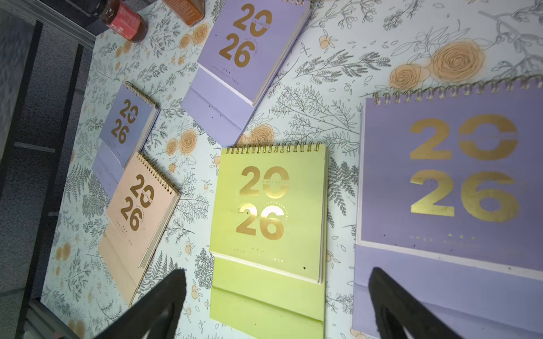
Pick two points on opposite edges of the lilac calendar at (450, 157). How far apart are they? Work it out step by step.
Real size ≈ 13.9 cm
Opposite edges: (450, 89), (450, 254)
Apparent size = 254 - 89 = 165 px
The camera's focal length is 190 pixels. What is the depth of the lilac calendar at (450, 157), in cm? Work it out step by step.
Distance from the camera = focal length × real size / apparent size = 190 × 13.9 / 165 = 16.0 cm
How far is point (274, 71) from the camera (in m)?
0.26
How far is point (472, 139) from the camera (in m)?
0.16
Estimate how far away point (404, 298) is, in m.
0.08
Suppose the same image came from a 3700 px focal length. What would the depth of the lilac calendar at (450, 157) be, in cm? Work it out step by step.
Distance from the camera = focal length × real size / apparent size = 3700 × 13.9 / 165 = 311.7 cm
